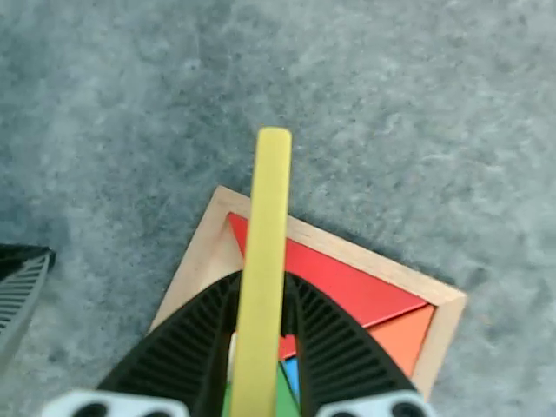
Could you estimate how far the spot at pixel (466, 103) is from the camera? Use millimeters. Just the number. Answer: 190
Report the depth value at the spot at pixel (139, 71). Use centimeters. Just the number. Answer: 20.4
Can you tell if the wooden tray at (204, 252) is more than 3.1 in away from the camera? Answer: yes
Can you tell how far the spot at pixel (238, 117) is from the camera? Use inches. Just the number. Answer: 7.7
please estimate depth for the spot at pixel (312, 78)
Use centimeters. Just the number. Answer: 19.7
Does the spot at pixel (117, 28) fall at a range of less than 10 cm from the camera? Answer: no
